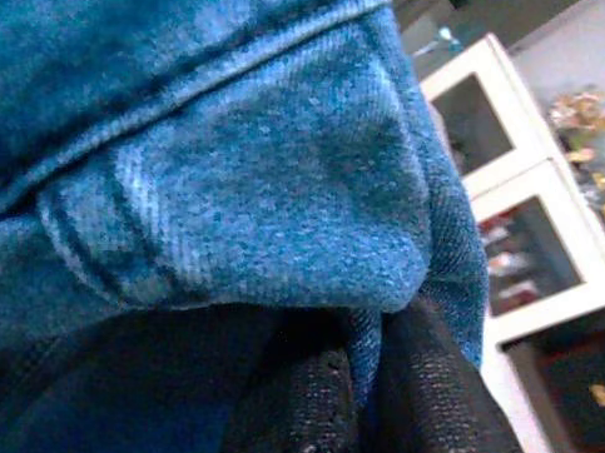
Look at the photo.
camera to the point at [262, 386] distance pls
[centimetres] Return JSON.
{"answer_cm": 7}
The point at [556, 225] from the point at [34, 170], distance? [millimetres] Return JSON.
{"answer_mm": 1212}
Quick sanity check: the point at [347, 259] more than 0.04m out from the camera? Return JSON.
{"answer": true}
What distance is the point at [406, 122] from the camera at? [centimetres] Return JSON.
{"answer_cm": 7}
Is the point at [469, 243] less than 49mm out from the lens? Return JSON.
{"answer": false}
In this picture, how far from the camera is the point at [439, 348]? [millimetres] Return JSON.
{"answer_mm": 69}
